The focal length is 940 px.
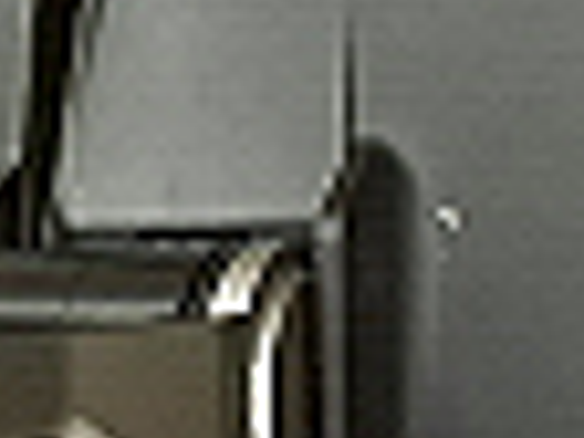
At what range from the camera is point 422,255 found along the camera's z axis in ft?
1.354

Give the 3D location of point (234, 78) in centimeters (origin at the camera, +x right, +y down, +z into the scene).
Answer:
(-3.0, -7.6, 50.4)

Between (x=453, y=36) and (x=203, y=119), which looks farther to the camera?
(x=203, y=119)

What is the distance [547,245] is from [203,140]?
7.78 inches

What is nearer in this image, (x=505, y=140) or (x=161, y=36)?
(x=505, y=140)

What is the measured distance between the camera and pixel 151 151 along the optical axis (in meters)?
0.521

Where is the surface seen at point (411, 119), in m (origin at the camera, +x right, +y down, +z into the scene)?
(0.055, -0.045, 0.427)

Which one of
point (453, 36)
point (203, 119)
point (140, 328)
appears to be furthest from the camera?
point (203, 119)

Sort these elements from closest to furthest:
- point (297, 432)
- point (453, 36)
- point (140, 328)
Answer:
point (140, 328) → point (297, 432) → point (453, 36)

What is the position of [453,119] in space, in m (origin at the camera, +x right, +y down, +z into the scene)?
(0.073, -0.045, 0.420)

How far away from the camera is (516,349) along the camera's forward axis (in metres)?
0.396

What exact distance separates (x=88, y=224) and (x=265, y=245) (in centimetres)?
17.8

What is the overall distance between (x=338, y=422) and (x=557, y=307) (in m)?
0.104

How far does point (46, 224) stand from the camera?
53.5 centimetres

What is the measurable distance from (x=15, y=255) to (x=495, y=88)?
21.7cm

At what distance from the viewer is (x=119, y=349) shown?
0.303 meters

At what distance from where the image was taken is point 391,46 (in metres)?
0.437

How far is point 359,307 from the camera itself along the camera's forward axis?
0.414m

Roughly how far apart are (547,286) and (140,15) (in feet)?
0.918

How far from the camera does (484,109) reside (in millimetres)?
415

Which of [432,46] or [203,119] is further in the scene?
[203,119]

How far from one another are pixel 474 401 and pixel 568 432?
0.040 meters

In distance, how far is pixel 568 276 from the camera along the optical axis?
39.4 cm
